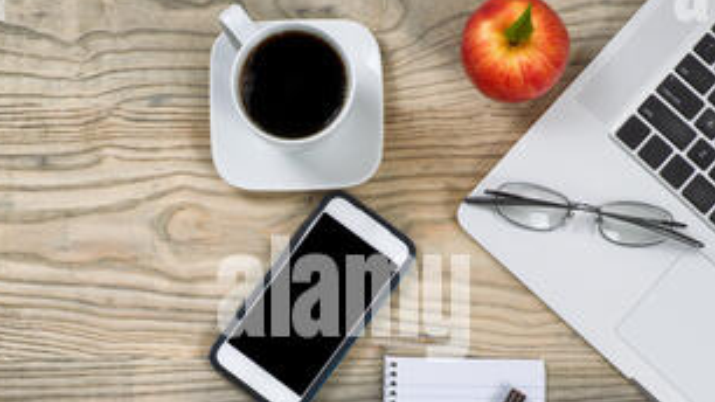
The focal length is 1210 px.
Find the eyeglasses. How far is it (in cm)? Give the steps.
Pixel: (564, 209)
Edge pixels: (468, 197), (702, 244)
Size in pixels = sqrt((702 - 468)^2 + (244 - 197)^2) = 239 px
True size: about 15.1 cm
Depth = focal length * true size / size in pixels = 1210 * 15.1 / 239 = 76.4 cm
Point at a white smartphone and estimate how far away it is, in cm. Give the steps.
Pixel: (314, 305)
Edge pixels: (248, 391), (377, 216)
Size in pixels = sqrt((377 - 248)^2 + (391 - 216)^2) = 217 px
True size: about 14.0 cm
Depth = focal length * true size / size in pixels = 1210 * 14.0 / 217 = 78.1 cm
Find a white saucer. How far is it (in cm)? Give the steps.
Pixel: (328, 153)
Edge pixels: (213, 157), (382, 99)
Size in pixels = sqrt((382 - 213)^2 + (157 - 99)^2) = 179 px
True size: about 11.4 cm
Depth = focal length * true size / size in pixels = 1210 * 11.4 / 179 = 77.1 cm
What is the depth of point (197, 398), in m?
0.785
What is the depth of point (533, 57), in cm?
74.2
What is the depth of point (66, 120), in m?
0.795
